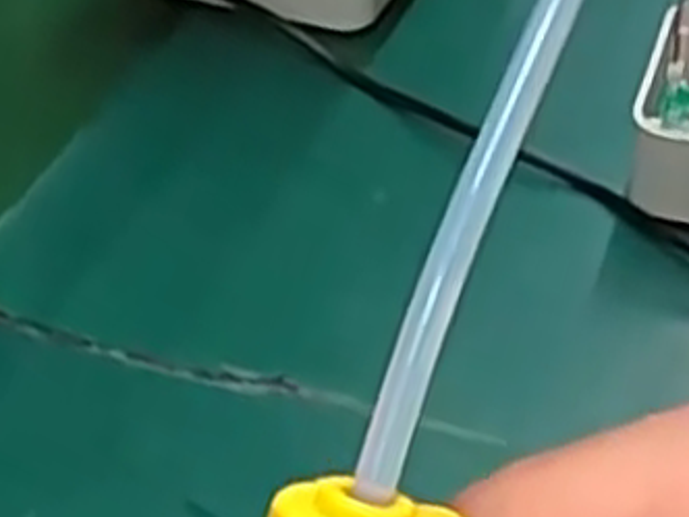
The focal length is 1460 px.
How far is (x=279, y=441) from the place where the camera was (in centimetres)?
45.9

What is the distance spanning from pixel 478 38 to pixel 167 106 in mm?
145

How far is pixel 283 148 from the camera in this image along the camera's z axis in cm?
58.9

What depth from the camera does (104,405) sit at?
1.565 feet

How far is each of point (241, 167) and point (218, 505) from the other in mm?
181

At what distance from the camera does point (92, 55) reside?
4.221 feet

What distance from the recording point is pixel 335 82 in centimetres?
61.0

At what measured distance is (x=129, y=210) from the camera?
22.88 inches

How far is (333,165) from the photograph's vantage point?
1.889 feet

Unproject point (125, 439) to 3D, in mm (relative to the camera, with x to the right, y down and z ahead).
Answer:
(-67, 55, 464)

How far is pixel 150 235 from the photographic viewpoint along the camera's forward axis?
1.876ft

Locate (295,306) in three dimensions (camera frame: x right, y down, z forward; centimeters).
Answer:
(-1.7, 1.7, 52.9)

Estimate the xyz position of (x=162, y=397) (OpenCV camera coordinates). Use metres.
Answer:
(-0.057, 0.044, 0.477)

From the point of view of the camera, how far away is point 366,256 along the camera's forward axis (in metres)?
0.534
